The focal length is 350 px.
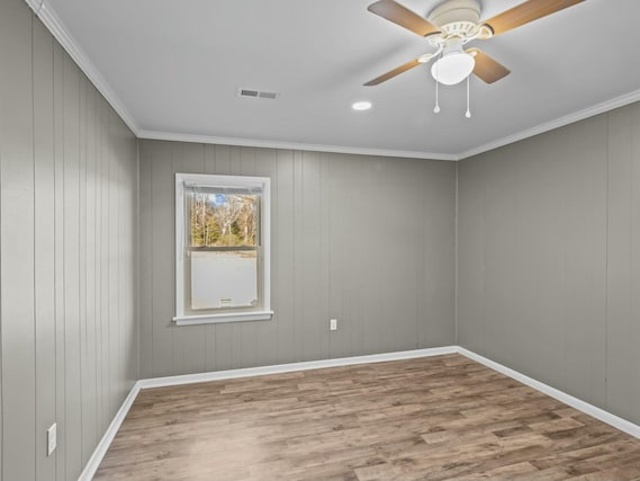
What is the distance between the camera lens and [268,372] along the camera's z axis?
376 cm

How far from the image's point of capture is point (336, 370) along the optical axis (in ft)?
12.7

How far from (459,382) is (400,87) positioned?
9.36 ft

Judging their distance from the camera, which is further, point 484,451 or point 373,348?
point 373,348

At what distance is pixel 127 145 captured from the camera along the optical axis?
3062 millimetres

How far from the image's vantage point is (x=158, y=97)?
2.60 metres

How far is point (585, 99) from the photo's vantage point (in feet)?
8.90

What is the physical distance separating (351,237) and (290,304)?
105 centimetres

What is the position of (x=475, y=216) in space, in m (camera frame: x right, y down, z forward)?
(1.85, -0.28, 4.19)

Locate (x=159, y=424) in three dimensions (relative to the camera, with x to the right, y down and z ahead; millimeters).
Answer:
(-1265, 1439, 2723)

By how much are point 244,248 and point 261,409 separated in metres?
1.60

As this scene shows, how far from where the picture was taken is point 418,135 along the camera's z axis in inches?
142

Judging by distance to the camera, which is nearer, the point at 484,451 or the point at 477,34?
the point at 477,34

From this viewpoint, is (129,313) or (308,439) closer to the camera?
(308,439)

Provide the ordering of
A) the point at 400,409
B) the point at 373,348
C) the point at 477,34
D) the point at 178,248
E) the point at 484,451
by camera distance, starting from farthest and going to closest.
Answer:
the point at 373,348 > the point at 178,248 > the point at 400,409 > the point at 484,451 > the point at 477,34

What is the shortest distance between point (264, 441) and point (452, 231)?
10.7 feet

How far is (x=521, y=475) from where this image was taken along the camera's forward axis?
85.1 inches

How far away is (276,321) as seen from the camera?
3.82 metres

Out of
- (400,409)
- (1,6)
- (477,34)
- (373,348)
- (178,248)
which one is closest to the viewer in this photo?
(1,6)

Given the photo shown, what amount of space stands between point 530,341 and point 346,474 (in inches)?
93.3

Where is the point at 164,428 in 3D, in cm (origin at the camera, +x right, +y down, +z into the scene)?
(-119, 144, 266)

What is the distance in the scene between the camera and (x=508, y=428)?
2.68 m

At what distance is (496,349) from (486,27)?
338 cm
